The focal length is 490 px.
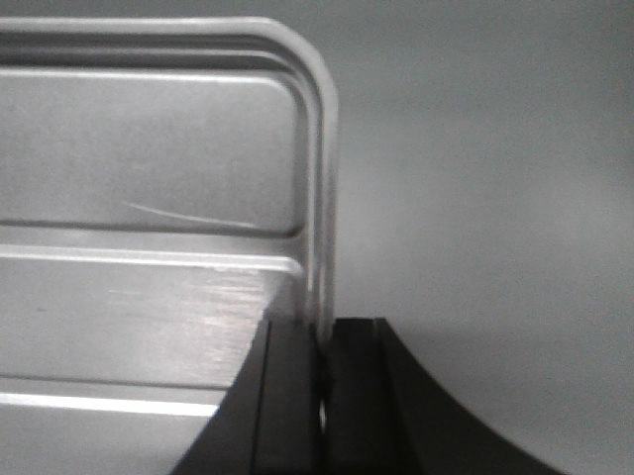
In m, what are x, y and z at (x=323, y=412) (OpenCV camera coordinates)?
(0.001, 0.033, 0.084)

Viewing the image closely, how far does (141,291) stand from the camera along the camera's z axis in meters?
0.136

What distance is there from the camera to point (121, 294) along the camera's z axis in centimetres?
13.6

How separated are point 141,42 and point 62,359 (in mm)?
92

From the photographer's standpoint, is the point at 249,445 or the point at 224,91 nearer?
the point at 249,445

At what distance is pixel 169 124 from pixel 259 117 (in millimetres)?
23

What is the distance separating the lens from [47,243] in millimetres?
134

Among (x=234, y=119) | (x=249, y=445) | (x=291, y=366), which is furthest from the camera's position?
(x=234, y=119)

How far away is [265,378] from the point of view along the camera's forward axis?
0.089 metres

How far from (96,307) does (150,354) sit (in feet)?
0.066

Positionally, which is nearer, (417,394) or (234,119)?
(417,394)

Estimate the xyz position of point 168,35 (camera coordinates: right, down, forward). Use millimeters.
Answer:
(-33, -41, 109)

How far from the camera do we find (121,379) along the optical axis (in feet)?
0.469

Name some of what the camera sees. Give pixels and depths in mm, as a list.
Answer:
- tray [149, 148]: 125 mm

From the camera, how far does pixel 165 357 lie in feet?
0.462

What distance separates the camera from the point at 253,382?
0.289 ft

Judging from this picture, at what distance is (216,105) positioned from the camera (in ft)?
0.390
